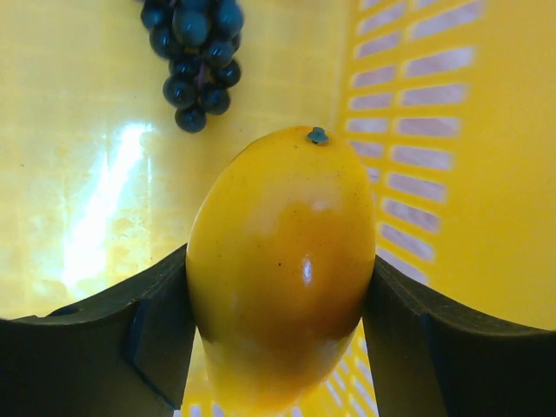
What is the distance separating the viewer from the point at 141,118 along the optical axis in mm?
209

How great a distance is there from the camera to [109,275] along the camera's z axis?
0.23 m

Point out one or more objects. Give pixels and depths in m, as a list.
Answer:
- orange-yellow mango [282,269]: 0.094 m

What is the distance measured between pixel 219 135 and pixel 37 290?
153 millimetres

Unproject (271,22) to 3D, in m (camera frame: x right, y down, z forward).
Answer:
(-0.008, -0.122, 0.217)

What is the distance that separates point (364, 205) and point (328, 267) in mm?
23

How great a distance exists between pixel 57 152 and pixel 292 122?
0.15 m

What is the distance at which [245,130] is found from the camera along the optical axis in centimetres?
22.9

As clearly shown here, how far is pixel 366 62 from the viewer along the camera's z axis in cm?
21.2

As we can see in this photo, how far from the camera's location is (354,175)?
10.4 cm

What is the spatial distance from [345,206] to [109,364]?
69 millimetres

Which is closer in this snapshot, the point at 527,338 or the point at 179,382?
the point at 527,338

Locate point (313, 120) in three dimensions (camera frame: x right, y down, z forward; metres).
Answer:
(0.021, -0.065, 0.241)

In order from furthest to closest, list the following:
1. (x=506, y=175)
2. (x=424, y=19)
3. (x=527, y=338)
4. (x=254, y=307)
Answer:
(x=424, y=19) > (x=506, y=175) > (x=254, y=307) > (x=527, y=338)

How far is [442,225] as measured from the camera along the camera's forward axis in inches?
6.22

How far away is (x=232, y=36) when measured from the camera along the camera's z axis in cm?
19.1

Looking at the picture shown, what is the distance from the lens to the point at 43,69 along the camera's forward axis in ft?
0.62

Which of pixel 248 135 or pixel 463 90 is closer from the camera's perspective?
pixel 463 90
